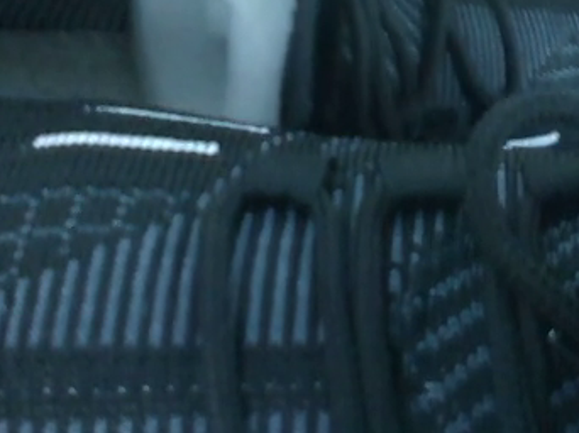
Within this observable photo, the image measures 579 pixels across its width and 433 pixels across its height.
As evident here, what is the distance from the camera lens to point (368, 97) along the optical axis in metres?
0.203

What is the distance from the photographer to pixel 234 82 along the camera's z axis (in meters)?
0.212

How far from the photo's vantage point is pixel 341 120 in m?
0.205

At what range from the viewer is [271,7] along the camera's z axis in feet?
0.683

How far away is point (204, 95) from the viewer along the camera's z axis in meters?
0.233

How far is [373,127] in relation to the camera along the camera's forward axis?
0.683ft

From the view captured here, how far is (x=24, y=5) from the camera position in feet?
0.810

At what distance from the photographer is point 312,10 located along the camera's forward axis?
18.4cm

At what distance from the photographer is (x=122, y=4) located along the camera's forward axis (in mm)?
254

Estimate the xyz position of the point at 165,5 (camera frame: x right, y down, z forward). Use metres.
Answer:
(-0.028, -0.048, 0.235)
